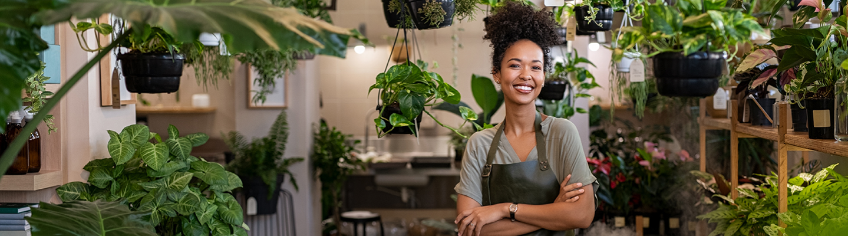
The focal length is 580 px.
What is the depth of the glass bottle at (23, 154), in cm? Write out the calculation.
Edges: (17, 110), (17, 174)
Real span ~ 21.3 cm
Span in the image = 174 - 110 = 64 px
Distance from the camera = focal length * real span / span in the image = 580 * 21.3 / 64 = 193.0 cm
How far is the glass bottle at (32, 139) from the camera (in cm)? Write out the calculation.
Edges: (31, 112), (35, 172)
Real span ~ 20.7 cm
Span in the image = sqrt((35 - 31)**2 + (172 - 112)**2) = 60 px
Distance from the camera = focal length * real span / span in the image = 580 * 20.7 / 60 = 200.1 cm
